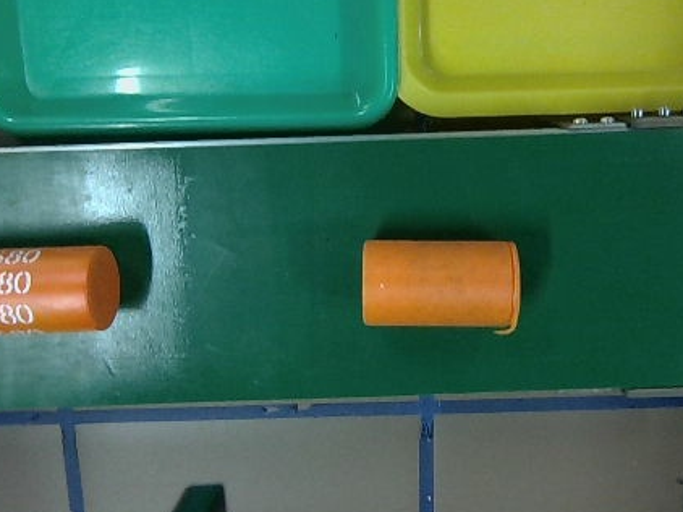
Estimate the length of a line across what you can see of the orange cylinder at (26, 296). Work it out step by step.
True size ≈ 4.4 cm
Edges: (25, 248), (28, 330)
Size in pixels = √((28 - 25)² + (330 - 248)²) = 82 px
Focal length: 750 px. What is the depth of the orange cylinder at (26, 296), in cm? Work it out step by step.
Depth = focal length × true size / size in pixels = 750 × 4.4 / 82 = 40.2 cm
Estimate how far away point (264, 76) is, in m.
0.464
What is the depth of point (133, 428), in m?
0.510
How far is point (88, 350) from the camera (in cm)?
43.5
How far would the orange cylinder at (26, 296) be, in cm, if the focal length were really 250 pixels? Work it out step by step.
Depth = focal length × true size / size in pixels = 250 × 4.4 / 82 = 13.4 cm
